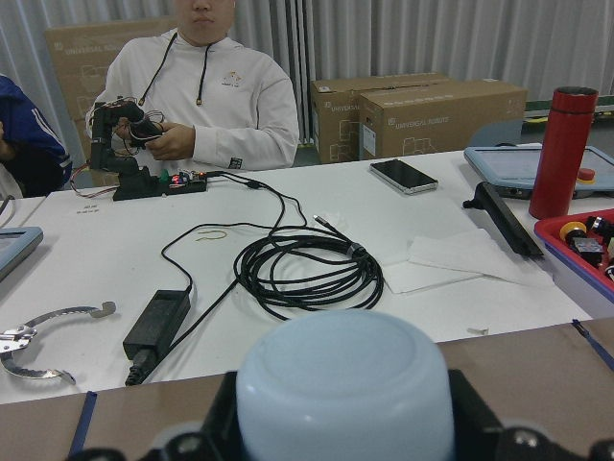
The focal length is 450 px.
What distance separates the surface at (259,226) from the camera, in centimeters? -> 82.2
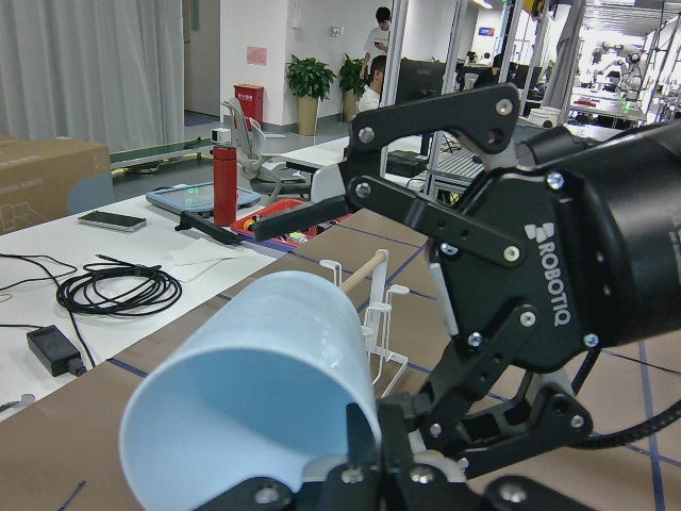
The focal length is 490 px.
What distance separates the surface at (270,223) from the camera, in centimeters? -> 18.3
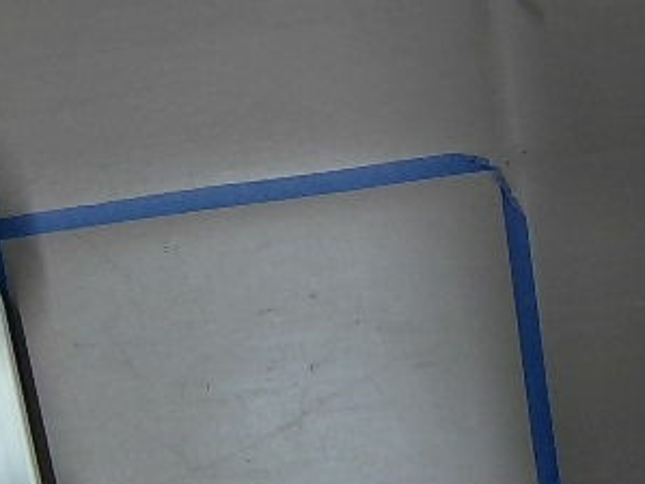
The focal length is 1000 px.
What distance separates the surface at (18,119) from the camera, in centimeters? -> 47.3
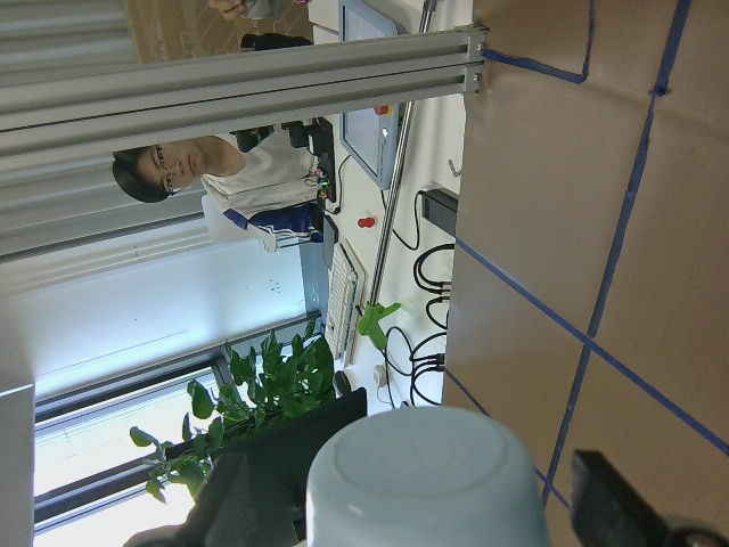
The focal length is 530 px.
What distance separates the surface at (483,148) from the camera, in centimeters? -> 61.5
